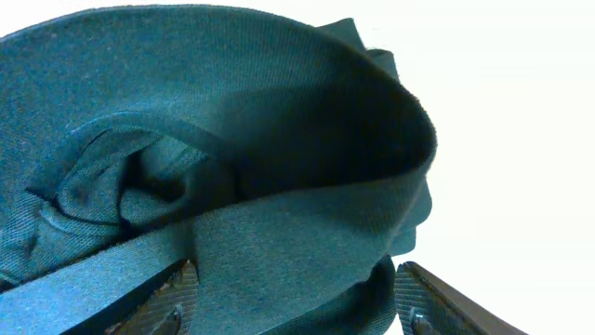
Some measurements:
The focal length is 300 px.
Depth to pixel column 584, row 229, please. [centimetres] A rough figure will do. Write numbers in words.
Twenty centimetres.
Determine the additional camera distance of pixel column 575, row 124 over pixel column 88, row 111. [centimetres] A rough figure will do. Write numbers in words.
Three centimetres.
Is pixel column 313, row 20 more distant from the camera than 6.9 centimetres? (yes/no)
Yes.
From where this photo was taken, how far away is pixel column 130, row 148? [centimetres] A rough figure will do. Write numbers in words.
Fifteen centimetres.
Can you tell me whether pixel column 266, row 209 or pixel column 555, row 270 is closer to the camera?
Pixel column 266, row 209.
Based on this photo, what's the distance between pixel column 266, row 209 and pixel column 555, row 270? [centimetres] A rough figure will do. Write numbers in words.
Twenty-three centimetres.
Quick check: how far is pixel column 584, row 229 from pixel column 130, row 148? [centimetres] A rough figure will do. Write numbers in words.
Twenty-eight centimetres.
